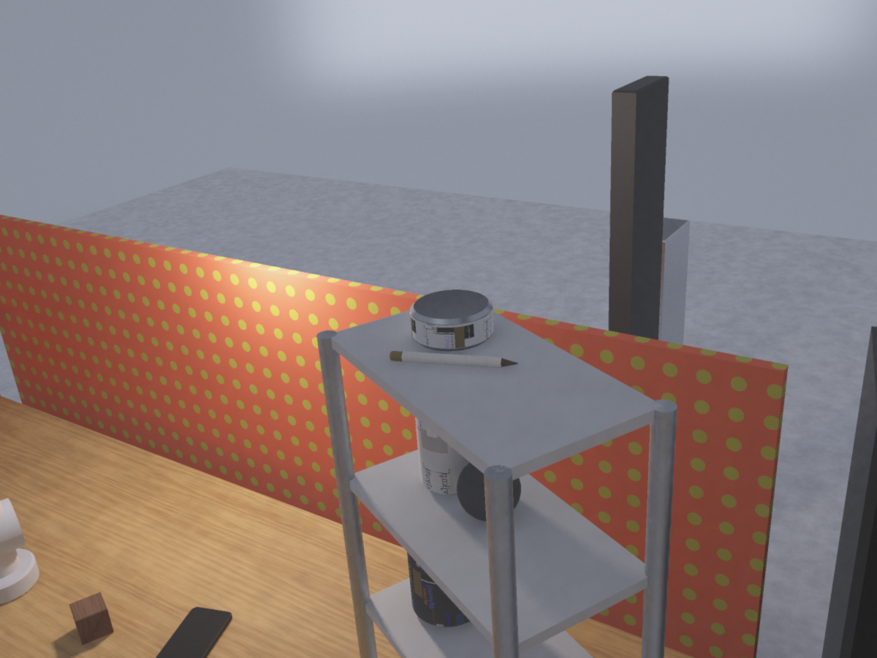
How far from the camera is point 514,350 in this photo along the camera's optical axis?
0.872 m

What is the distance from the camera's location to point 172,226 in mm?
5845

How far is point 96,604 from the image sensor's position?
1325mm

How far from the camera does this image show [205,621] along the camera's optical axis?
1333 mm

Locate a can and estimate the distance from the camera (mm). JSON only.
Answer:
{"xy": [452, 319], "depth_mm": 865}

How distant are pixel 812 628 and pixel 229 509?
1.537 meters

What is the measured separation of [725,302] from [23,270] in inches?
123.78

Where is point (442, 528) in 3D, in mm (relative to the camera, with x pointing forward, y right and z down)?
(913, 4, 206)

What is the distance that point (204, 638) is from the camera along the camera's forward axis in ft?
4.262

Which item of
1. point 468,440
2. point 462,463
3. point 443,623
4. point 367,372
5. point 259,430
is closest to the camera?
point 468,440

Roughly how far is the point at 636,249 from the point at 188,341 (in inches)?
38.45

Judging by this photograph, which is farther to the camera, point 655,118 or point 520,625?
point 655,118

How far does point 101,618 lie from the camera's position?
1316mm

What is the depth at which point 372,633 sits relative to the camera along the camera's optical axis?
110.1 centimetres

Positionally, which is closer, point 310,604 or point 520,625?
point 520,625

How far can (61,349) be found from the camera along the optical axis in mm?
1976

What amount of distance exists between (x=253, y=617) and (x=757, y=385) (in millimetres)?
813

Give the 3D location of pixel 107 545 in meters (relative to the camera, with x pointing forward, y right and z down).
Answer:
(1.531, -0.574, 0.376)
